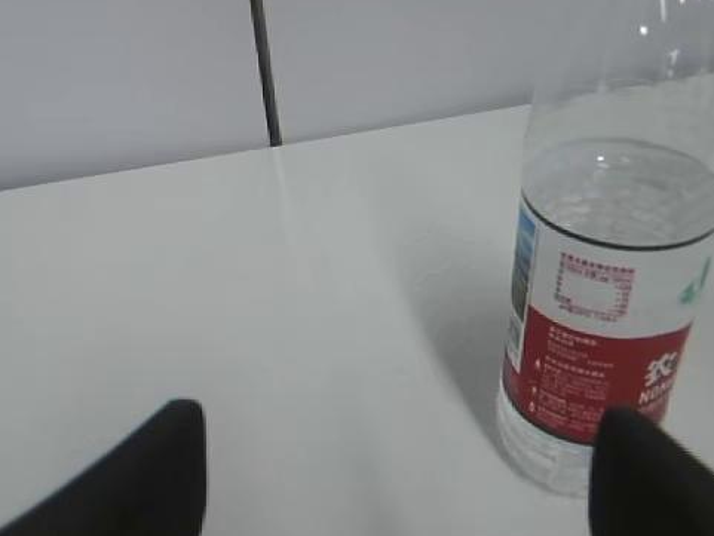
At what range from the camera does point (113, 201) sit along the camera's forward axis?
0.45m

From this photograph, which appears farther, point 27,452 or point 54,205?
point 54,205

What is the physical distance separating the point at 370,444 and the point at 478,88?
0.32 metres

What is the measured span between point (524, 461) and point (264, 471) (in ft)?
0.33

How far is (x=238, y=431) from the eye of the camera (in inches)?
12.00

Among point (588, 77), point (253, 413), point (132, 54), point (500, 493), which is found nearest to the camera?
point (588, 77)

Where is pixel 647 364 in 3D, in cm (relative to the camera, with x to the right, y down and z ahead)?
(9.2, 3.1, 22.9)

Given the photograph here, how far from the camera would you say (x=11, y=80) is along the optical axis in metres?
0.44

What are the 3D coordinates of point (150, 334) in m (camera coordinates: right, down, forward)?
(-0.098, 0.032, 0.355)

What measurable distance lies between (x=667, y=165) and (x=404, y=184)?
0.27 meters

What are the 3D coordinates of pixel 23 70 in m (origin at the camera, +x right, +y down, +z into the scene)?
(-0.197, -0.117, 0.441)

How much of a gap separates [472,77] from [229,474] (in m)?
0.35

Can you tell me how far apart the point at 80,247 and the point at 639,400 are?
12.12 inches

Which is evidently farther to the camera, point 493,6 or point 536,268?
point 493,6

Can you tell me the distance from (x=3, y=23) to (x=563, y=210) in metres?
0.36

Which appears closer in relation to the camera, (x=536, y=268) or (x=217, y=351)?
(x=536, y=268)

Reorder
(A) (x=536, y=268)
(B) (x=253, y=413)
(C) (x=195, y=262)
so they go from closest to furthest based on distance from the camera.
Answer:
(A) (x=536, y=268) → (B) (x=253, y=413) → (C) (x=195, y=262)

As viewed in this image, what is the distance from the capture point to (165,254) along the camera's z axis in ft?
1.33

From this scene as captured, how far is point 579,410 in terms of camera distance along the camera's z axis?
0.24 m

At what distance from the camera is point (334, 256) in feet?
1.31

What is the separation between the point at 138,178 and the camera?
473 mm

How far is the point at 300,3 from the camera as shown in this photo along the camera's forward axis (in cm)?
45.6

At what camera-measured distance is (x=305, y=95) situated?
495mm
